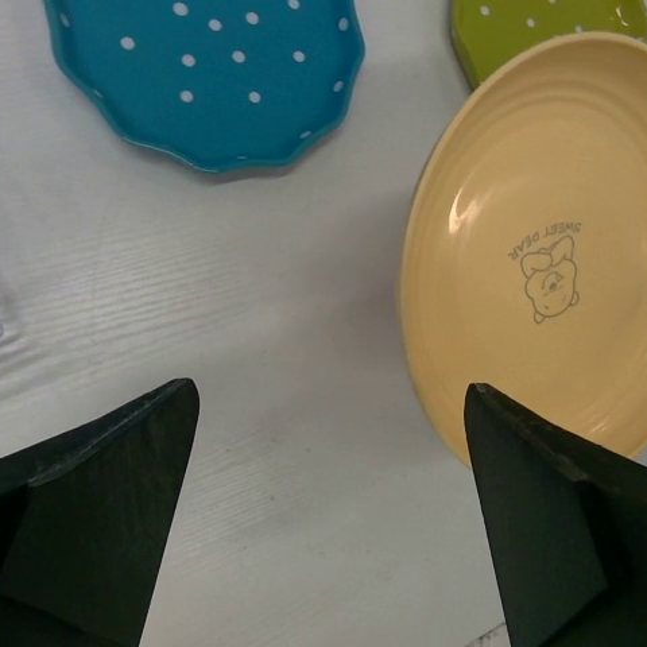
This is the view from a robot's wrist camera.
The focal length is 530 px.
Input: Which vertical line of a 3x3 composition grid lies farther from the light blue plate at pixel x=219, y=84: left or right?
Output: right
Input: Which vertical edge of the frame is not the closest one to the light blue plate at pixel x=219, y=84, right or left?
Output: right
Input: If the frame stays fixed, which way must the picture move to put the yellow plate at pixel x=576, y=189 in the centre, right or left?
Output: left
